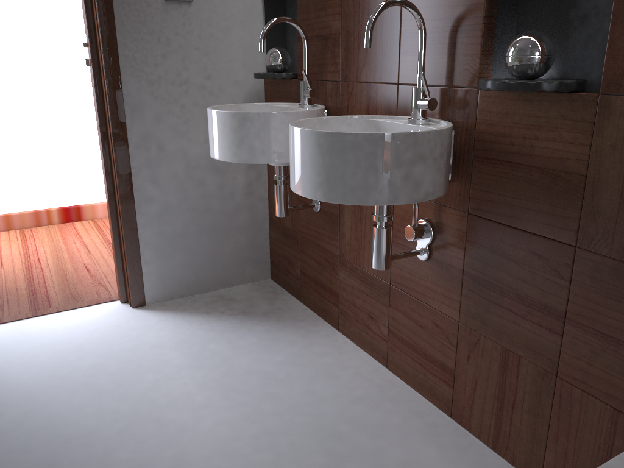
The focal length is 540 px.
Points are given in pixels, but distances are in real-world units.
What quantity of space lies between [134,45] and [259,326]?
120 centimetres

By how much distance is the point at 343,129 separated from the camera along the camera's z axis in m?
1.57

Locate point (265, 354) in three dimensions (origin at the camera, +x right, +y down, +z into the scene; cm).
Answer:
(-17, 44, 198)

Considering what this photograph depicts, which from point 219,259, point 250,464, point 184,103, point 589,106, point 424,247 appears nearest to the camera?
point 589,106

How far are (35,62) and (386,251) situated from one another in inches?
112

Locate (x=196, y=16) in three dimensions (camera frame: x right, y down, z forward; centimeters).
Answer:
(-46, -87, 217)

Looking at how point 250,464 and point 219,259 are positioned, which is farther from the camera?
point 219,259

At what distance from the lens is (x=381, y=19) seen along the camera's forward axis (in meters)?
1.61

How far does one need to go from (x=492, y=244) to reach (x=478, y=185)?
153 mm

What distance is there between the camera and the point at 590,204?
111cm

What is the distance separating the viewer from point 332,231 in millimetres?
2054

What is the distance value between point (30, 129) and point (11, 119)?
4.4 inches

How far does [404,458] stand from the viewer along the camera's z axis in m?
1.45

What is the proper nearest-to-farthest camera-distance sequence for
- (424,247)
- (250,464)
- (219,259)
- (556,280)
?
(556,280) < (250,464) < (424,247) < (219,259)

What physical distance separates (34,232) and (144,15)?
6.32 feet

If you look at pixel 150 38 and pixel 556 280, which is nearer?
pixel 556 280

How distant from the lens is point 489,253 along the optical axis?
4.51 feet

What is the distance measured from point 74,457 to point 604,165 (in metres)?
1.48

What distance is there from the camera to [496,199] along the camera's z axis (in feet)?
4.36

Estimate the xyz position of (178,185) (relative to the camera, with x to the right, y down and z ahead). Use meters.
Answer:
(-0.57, -0.21, 2.31)

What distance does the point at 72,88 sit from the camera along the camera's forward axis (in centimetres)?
343

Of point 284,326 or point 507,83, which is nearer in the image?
point 507,83

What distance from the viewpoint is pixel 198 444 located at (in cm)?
151
